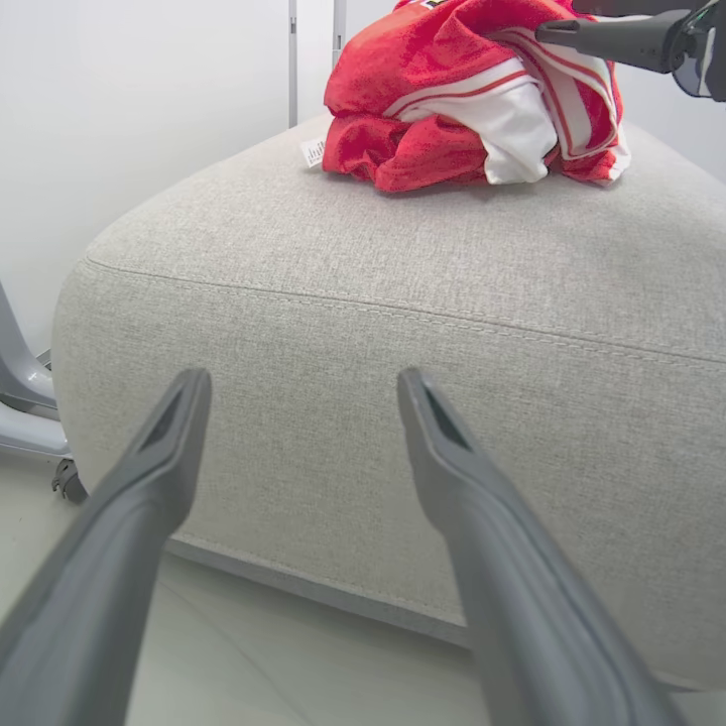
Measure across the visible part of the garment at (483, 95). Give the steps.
Actual size ≈ 19.6 cm
Opposite edges: (325, 95), (618, 95)
Apparent size = 618 - 325 = 293 px
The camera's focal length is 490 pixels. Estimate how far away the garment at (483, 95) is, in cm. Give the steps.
Distance from the camera = focal length · actual size / apparent size = 490 · 19.6 / 293 = 32.8 cm
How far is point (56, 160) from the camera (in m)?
0.64
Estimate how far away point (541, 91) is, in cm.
31.2
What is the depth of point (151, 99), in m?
0.81
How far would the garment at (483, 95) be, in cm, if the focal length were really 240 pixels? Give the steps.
Distance from the camera = focal length · actual size / apparent size = 240 · 19.6 / 293 = 16.1 cm
